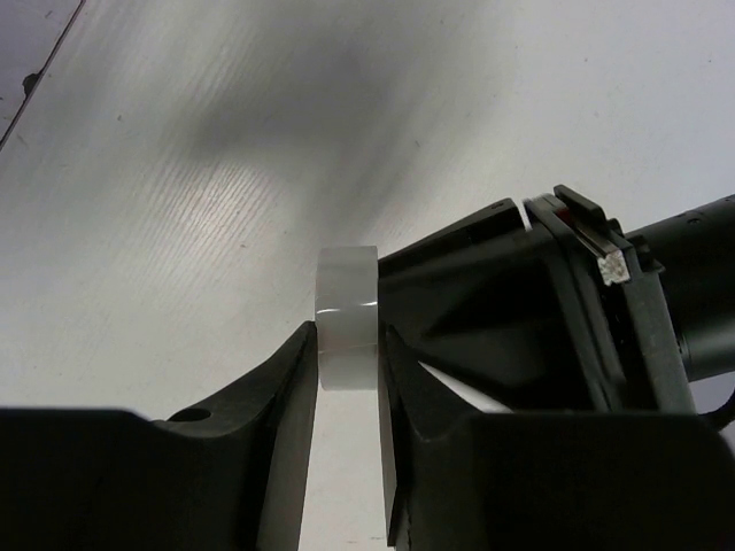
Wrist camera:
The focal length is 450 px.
Estimate the real-world distance between the surface at (4,398) and the point near (172,172). [cm] 17.2 cm
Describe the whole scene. Dark gripper fingers reach in from the bottom of the view, with a small pale, shiny object between their tips. On the right is another black mechanical part attached to a dark cylinder. Behind everything is a pale, lightly marked surface with soft shadows and a patch of reflected light.
Does the surface at (4,398) lie beyond 42 cm of the camera? Yes or no? No
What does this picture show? It shows a small pale object between dark gripper fingers, with another black mechanical device beside it, over a light-coloured surface.
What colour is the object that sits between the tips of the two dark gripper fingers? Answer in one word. White
So how far away from us is the point near (172,172) in this picture, in cm? 26.1 cm
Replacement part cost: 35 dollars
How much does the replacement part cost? 35 dollars
